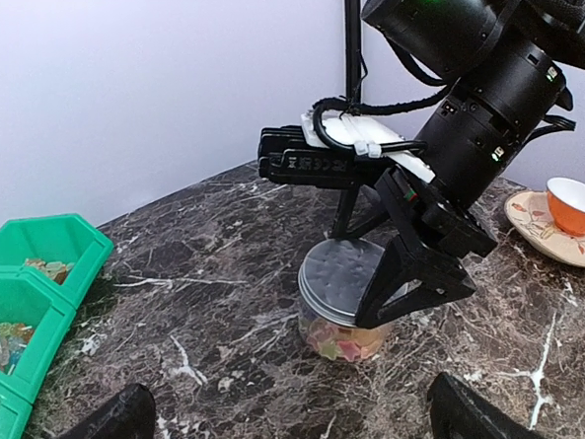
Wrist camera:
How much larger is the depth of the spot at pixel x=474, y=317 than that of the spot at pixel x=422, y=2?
18.5 centimeters more distance.
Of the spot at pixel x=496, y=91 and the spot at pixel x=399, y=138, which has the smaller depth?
the spot at pixel x=496, y=91
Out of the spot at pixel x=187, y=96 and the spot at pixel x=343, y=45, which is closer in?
Closer: the spot at pixel x=187, y=96
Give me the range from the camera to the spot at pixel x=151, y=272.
The depth is 39.7 centimeters.
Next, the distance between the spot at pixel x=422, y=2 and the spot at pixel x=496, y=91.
~6.5 centimeters
